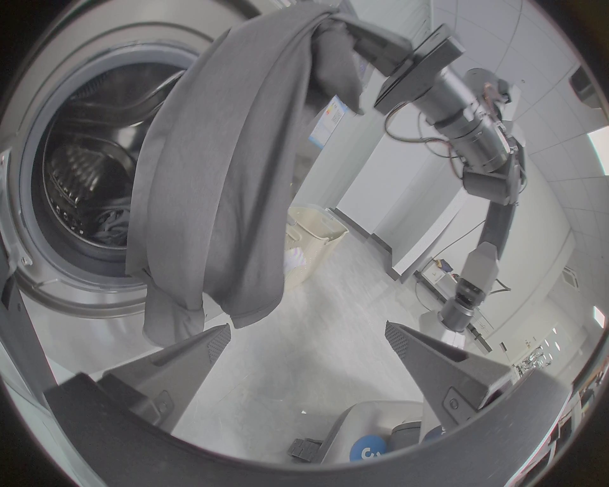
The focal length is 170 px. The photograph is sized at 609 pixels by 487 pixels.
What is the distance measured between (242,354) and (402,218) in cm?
258.8

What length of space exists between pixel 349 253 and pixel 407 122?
2068 mm

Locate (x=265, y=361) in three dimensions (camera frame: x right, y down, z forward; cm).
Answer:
(-13.4, 40.4, 47.5)

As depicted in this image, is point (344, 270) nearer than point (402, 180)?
Yes

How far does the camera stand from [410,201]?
2139 mm

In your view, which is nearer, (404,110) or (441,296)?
(404,110)

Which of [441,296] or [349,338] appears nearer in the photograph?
[349,338]

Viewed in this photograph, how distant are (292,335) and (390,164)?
2405 mm

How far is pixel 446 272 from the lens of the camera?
1.92 metres

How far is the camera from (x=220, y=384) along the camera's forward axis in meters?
0.35

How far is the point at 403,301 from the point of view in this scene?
138.9 centimetres

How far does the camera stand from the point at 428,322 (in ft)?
1.17

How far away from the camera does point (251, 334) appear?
0.53 m

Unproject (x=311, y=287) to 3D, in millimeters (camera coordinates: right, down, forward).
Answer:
(39, 253, 914)

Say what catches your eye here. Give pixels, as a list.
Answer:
- drum (89, 184)
- cream laundry basket (317, 234)

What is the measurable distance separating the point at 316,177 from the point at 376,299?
47.27 inches

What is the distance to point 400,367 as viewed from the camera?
71.5cm

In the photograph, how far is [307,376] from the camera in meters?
0.50
